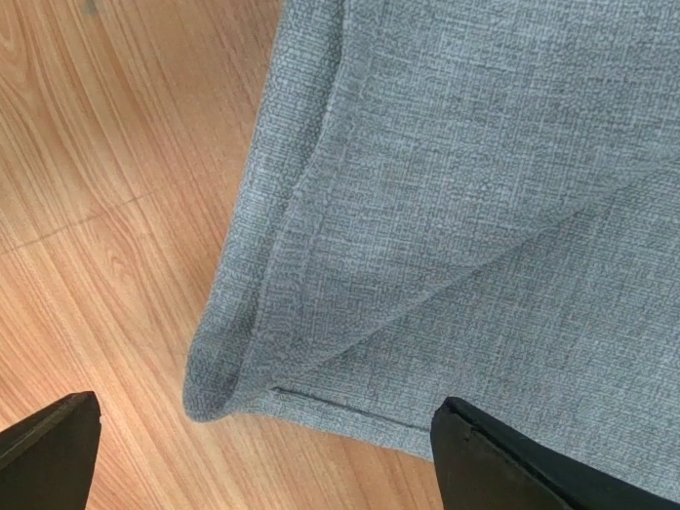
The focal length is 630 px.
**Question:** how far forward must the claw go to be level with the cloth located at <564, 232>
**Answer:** About 4.0 cm.

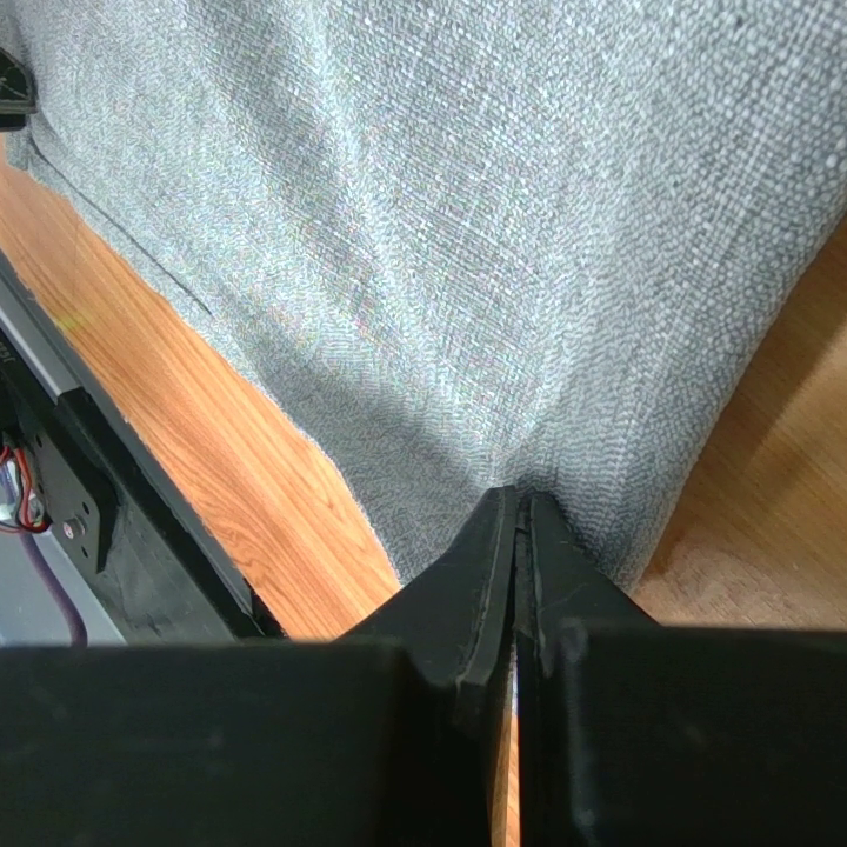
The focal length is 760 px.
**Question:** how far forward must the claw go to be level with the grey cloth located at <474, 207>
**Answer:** About 3.3 cm.

